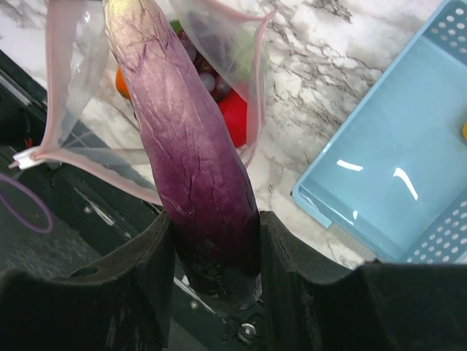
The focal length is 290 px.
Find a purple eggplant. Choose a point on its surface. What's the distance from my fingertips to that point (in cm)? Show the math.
Where the fingertips would meet: pixel (224, 215), depth ≈ 14.9 cm
Purple eggplant: pixel (203, 186), depth ≈ 11.2 cm
Forward = object depth - fingertip depth = 11.2 - 14.9 = -3.7 cm
Right of the fingertips ≈ -0.7 cm
Down from the fingertips ≈ -1.6 cm
Straight-line distance = sqrt(forward^2 + right^2 + down^2) = sqrt((-3.7)^2 + (-0.7)^2 + (-1.6)^2) = 4.1 cm
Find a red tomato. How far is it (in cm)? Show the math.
Position in the image: (232, 106)
Edge pixels: (228, 94), (245, 137)
Size in pixels = sqrt((245 - 228)^2 + (137 - 94)^2) = 46 px
Physical size ≈ 4.9 cm
Distance from the camera = focal length * physical size / size in pixels = 290 * 4.9 / 46 = 30.9 cm
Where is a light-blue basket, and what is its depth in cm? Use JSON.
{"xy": [388, 179], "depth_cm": 41.3}
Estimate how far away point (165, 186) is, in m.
0.11
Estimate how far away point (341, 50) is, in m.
0.41
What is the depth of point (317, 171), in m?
0.42
